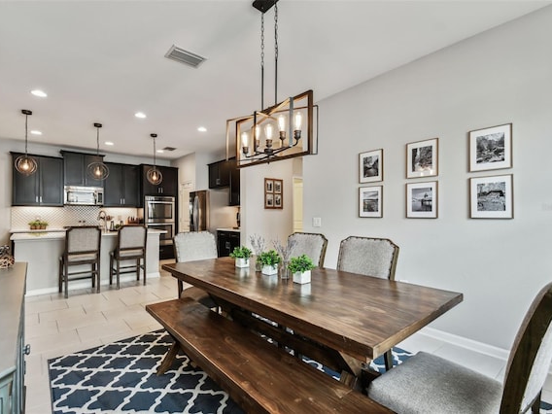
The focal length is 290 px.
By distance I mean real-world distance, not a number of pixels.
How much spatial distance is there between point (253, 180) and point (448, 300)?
4644mm

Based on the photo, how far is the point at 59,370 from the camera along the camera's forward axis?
7.37 ft

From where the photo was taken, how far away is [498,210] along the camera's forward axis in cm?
249

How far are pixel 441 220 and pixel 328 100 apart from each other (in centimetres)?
205

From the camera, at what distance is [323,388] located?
1345 mm

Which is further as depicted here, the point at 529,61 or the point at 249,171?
the point at 249,171

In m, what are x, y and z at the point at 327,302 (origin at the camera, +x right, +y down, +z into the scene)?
(0.28, 0.53, 1.60)

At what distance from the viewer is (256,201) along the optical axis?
5.97 metres

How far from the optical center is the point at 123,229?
469 centimetres

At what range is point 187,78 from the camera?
10.6 ft

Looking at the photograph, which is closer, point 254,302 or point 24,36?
point 254,302

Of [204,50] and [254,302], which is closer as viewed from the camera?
[254,302]

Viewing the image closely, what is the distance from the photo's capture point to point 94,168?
17.0 feet

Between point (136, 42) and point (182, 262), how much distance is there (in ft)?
6.72

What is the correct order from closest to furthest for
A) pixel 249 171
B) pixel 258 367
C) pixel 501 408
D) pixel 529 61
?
pixel 501 408, pixel 258 367, pixel 529 61, pixel 249 171

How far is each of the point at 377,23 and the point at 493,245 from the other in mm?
2083

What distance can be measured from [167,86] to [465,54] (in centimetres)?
310

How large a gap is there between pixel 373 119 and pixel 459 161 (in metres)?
1.05

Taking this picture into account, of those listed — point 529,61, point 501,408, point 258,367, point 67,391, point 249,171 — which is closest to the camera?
point 501,408

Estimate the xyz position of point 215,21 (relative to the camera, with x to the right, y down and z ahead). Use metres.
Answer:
(-0.49, -1.49, 2.31)

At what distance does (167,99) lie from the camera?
12.5 ft

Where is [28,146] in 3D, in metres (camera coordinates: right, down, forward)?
(-5.36, -1.31, 6.06)

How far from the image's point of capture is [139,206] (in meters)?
7.35
